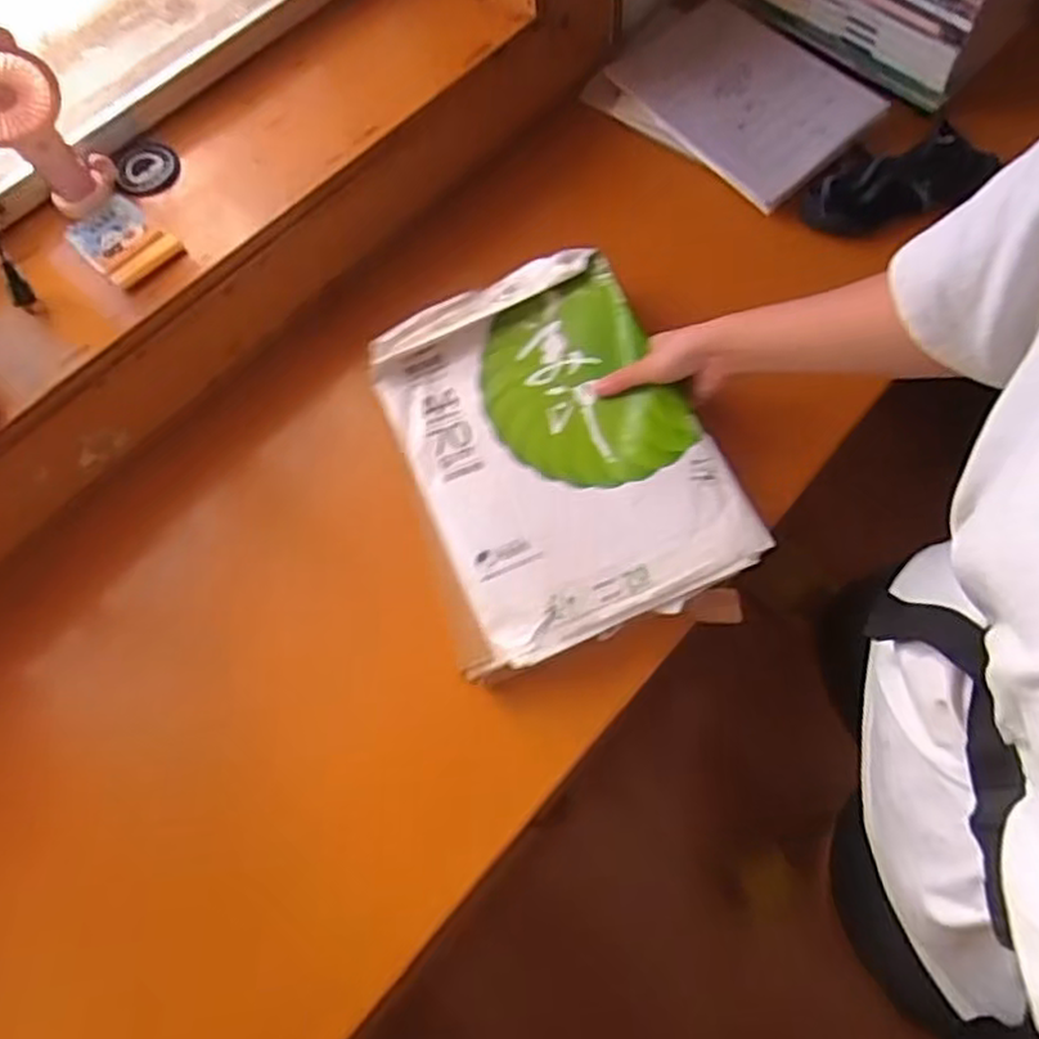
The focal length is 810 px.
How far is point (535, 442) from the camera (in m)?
0.69
